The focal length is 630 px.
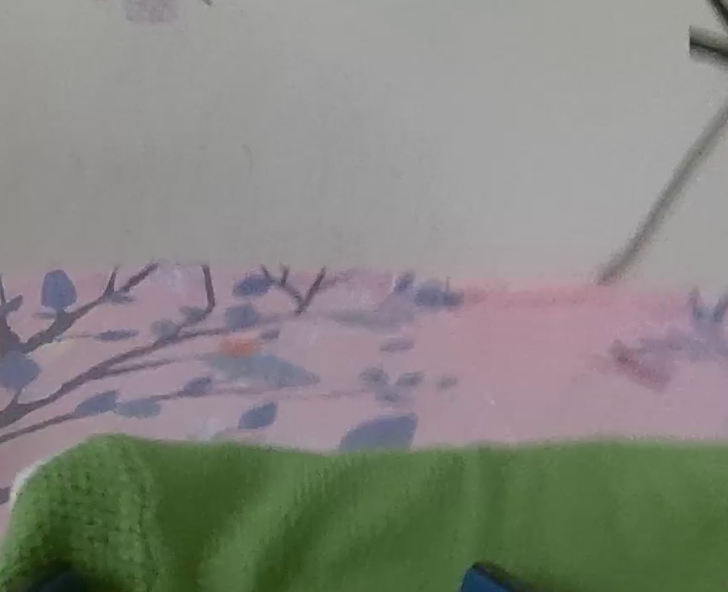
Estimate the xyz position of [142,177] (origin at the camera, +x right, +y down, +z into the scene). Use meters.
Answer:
(-0.160, -0.093, 0.441)

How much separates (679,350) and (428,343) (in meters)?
0.22

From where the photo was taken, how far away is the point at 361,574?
0.15 metres

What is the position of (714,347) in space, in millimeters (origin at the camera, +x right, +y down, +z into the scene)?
(307, 29, 486)

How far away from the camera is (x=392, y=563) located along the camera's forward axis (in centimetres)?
15.5

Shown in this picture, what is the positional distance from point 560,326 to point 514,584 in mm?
369

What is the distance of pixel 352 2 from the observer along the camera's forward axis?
0.42 m

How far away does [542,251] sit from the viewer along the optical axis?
1.656 feet

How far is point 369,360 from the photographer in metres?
0.37

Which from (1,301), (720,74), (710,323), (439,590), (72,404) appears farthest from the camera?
(710,323)

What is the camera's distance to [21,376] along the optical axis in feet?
0.99

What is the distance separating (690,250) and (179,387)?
0.46 m

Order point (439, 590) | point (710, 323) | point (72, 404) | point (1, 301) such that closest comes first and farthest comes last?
point (439, 590) → point (72, 404) → point (1, 301) → point (710, 323)

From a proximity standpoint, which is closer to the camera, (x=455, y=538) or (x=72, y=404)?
(x=455, y=538)

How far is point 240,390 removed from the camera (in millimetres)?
310

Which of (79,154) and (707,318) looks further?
(707,318)

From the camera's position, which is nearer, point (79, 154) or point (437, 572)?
point (437, 572)

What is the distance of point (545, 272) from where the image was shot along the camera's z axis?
0.51 meters

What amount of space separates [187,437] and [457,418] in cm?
13.2

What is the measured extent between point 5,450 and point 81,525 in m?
0.13

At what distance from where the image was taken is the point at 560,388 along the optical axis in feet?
1.17

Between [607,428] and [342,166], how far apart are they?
26.4 cm

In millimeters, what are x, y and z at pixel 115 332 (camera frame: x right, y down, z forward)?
(-156, 19, 373)
